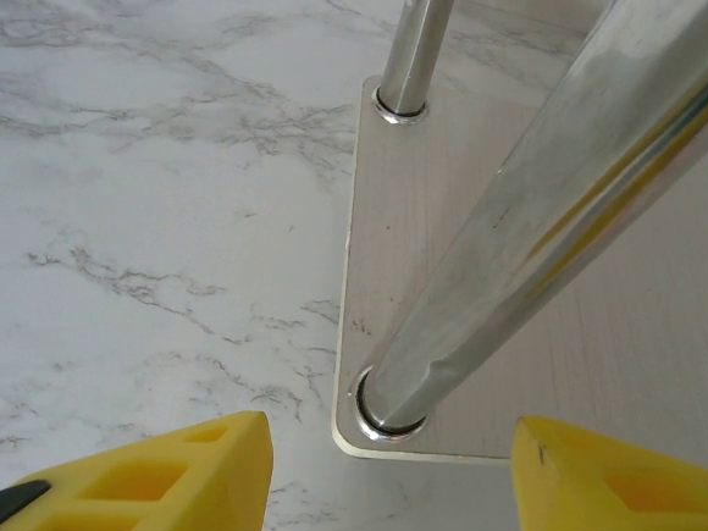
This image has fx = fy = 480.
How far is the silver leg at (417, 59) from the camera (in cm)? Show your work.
Real size ≈ 2.2 cm
Endpoints: (390, 52), (435, 64)
Apparent size = √((435 - 390)² + (64 - 52)²) = 47 px
Distance from the camera = focal length × real size / apparent size = 480 × 2.2 / 47 = 22.5 cm
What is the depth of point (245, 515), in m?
0.082
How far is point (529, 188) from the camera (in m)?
0.068
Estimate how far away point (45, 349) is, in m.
0.221
